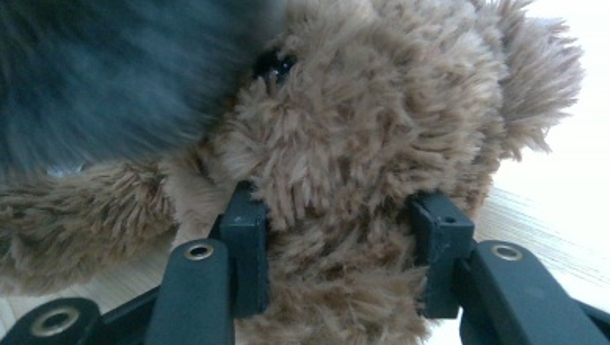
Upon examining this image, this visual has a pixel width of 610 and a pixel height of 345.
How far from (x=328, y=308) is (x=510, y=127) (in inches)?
2.94

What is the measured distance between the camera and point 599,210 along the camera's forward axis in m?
0.144

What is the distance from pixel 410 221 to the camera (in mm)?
85

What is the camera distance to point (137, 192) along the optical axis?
158 millimetres

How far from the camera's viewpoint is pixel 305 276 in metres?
0.084

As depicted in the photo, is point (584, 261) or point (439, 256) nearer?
point (439, 256)

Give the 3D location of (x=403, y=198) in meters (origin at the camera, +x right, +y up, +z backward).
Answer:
(0.025, -0.006, -0.085)

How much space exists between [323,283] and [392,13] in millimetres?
68

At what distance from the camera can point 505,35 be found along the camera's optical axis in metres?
0.096

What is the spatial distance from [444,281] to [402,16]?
0.209 ft

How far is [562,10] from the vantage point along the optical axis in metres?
0.260

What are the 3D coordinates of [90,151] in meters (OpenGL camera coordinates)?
(-0.050, 0.005, -0.079)

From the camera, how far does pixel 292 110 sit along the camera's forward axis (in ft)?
0.267

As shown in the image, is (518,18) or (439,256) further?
(518,18)

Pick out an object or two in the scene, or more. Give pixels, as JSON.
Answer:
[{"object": "blurred cloth", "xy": [88, 68]}]

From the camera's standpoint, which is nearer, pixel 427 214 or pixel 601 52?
pixel 427 214

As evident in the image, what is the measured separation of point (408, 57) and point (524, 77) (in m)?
0.040

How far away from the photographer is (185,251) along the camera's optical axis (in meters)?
0.069
